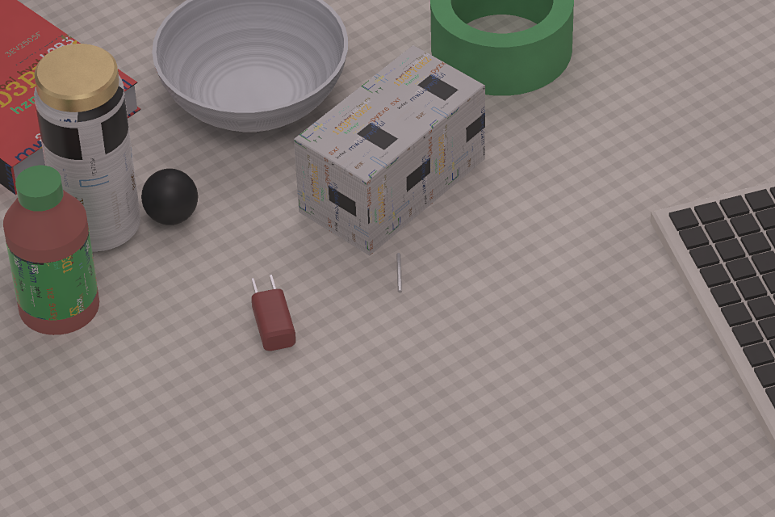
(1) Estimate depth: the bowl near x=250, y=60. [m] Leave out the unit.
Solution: 2.01
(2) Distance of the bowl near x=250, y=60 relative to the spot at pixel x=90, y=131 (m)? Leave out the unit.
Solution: 0.25
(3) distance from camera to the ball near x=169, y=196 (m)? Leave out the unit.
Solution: 1.87
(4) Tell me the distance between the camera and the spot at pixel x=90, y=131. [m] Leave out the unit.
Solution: 1.80
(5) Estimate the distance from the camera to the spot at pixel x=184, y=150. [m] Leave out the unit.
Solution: 1.95
